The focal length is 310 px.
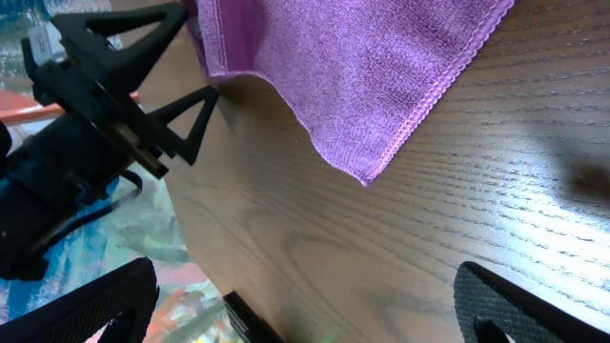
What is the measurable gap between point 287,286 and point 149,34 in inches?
9.84

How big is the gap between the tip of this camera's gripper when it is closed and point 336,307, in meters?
0.166

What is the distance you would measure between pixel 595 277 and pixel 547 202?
0.027m

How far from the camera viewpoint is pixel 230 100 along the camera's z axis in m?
0.289

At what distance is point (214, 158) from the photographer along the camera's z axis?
1.234 ft

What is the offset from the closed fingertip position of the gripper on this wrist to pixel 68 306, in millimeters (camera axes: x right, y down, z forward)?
(-52, -5, -27)

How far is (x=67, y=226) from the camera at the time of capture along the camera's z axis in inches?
8.78

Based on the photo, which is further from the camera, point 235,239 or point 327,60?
point 235,239

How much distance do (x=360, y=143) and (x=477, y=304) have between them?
3.80 inches

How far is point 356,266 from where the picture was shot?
0.667ft

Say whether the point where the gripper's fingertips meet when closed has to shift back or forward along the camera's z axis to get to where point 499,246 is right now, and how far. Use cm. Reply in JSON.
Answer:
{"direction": "forward", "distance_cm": 2.6}

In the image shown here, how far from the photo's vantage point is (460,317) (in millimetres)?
88

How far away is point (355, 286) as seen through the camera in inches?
8.32

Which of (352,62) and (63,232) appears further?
(63,232)

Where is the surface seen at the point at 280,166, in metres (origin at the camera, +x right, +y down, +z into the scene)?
(-0.017, -0.003, 0.247)

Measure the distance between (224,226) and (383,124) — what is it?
0.341 m

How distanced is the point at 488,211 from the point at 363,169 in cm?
6.4

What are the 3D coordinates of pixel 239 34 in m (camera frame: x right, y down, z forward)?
(-0.043, -0.094, 0.213)

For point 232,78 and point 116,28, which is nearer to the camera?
point 116,28

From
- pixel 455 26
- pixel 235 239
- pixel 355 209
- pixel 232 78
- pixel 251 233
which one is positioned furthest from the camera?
pixel 235 239

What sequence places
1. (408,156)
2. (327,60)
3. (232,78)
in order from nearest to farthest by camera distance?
(408,156) < (327,60) < (232,78)

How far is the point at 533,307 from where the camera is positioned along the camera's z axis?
0.216 ft

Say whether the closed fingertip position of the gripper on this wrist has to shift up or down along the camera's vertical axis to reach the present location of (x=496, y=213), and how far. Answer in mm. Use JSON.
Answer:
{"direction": "up", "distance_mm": 18}

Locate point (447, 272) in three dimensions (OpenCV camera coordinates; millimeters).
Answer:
(68, 48, 145)

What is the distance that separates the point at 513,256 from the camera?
0.118 meters

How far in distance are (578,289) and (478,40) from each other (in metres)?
0.090

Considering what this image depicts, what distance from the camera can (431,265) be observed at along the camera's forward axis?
15.2cm
